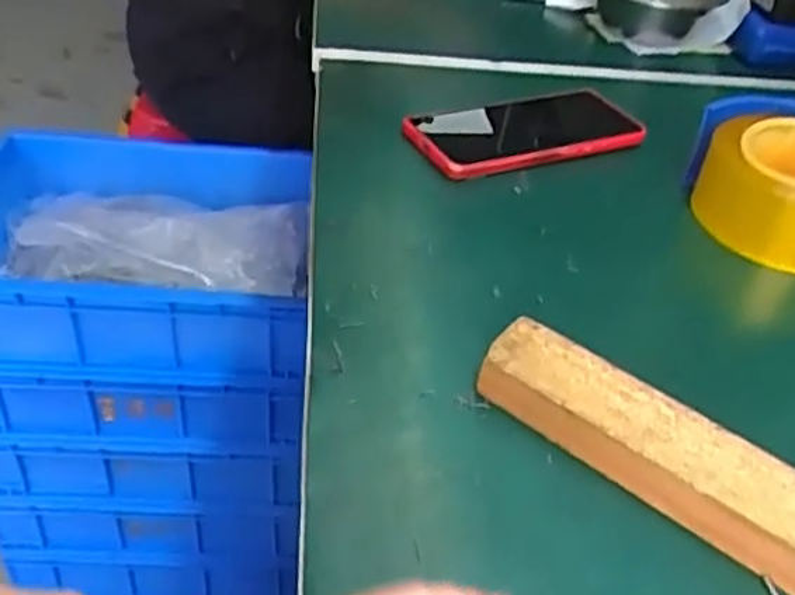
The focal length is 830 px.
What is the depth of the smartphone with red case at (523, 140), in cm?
58.0
